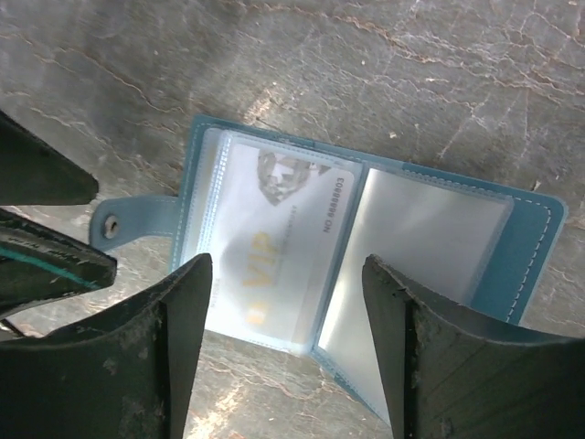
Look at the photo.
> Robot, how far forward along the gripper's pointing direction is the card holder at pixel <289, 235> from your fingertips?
1.5cm
